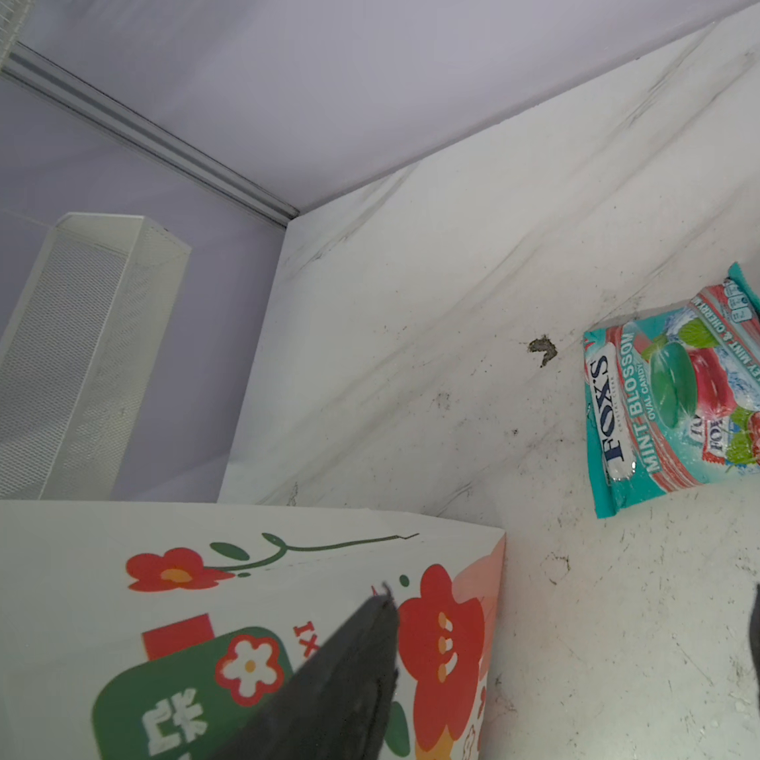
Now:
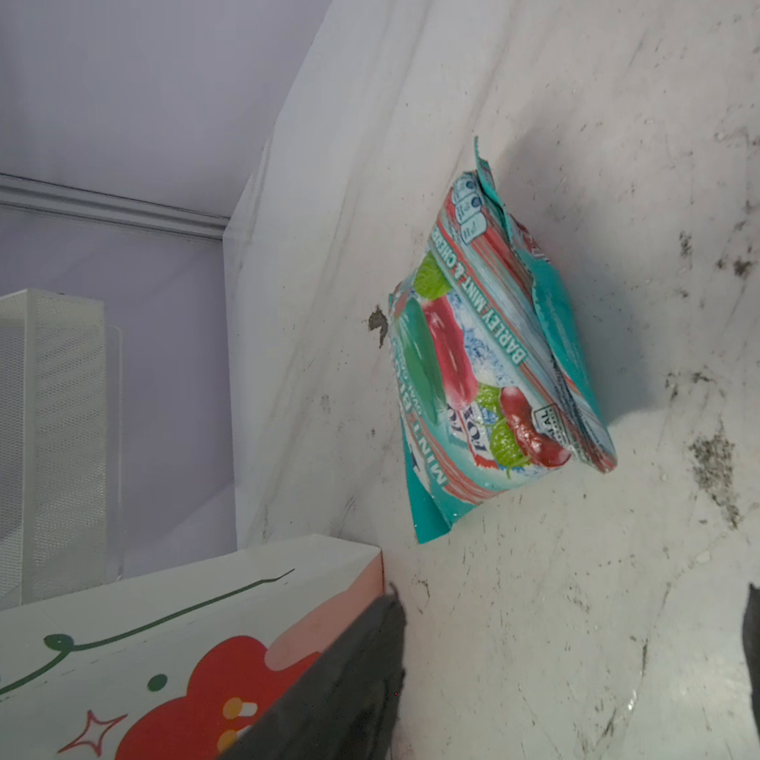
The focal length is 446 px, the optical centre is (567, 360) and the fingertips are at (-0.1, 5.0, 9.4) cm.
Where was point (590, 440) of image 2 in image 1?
out of view
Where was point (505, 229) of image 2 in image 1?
out of view
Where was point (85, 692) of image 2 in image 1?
[334, 578]
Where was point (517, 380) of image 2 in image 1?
out of view
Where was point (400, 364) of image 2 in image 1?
[640, 382]
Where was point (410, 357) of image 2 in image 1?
[660, 379]
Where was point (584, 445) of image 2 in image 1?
out of view
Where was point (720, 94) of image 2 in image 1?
out of view
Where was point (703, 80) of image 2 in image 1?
out of view
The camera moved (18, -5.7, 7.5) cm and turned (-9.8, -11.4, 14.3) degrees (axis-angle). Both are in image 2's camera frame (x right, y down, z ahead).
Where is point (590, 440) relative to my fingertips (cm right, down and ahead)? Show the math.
Match in image 1: out of view, so can't triangulate
Depth ≈ 14.6 cm
Right of the camera = (x - centre x) × depth / focal length = (590 - 567) × 14.6 / 446 = 0.8 cm
Down from the camera = (y - centre y) × depth / focal length = (440 - 360) × 14.6 / 446 = 2.6 cm
Offset = (right, down, depth) - fingertips = (0.8, 2.6, 14.6) - (-0.1, 5.0, 9.4) = (0.9, -2.4, 5.2) cm
Would the fingertips close on that exact spot? no
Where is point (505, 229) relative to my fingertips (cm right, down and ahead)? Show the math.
Match in image 1: out of view, so can't triangulate
Depth ≈ 16.7 cm
Right of the camera ≈ -2.3 cm
Down from the camera ≈ -4.6 cm
Offset = (right, down, depth) - fingertips = (-2.3, -4.6, 16.7) - (-0.1, 5.0, 9.4) = (-2.2, -9.6, 7.3) cm
Would the fingertips close on that exact spot? no
